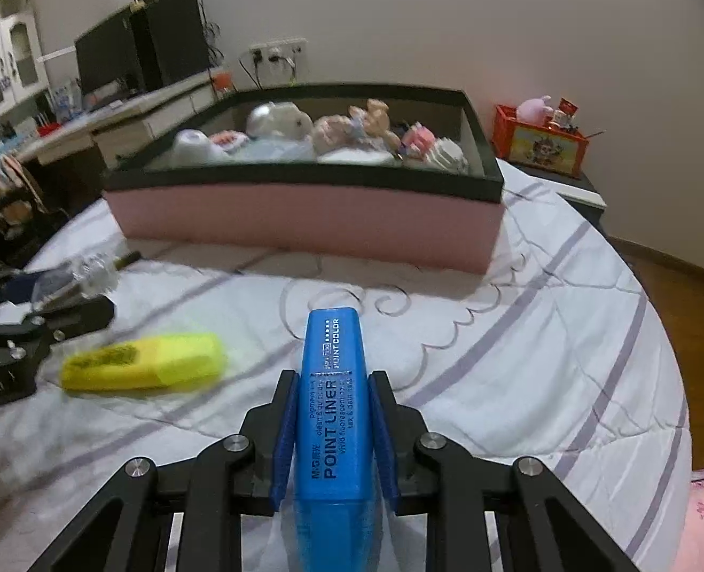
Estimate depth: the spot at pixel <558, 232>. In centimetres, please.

~20.2 cm

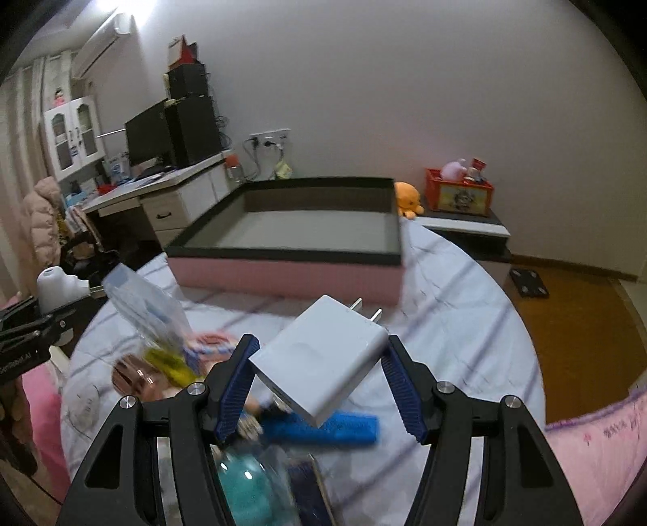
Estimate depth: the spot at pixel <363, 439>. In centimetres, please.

~13.3 cm

